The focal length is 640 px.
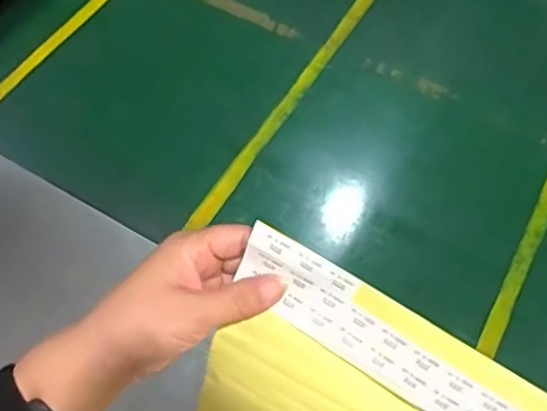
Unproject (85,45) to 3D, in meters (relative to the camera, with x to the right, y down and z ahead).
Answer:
(-0.268, -0.227, 0.917)

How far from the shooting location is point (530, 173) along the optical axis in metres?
0.82

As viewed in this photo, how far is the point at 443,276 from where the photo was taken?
73.9 cm

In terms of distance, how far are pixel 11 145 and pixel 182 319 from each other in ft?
2.00

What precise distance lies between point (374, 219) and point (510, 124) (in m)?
0.26

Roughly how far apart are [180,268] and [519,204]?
1.853 feet

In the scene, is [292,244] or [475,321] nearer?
[292,244]

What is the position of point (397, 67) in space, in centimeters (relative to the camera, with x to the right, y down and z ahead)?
(17.5, -19.4, 91.4)

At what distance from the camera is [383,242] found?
75.5 centimetres

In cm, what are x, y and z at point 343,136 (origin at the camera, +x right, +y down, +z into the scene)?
(9.1, -9.0, 84.7)

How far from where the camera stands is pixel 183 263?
1.167ft

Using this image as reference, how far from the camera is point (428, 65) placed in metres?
0.94

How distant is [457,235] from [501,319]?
113 millimetres

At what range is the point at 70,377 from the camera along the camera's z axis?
13.53 inches

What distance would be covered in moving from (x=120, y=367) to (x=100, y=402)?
0.03m

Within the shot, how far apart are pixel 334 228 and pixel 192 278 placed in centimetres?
42.2

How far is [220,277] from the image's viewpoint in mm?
382

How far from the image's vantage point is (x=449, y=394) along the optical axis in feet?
1.11

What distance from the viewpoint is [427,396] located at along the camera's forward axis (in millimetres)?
346
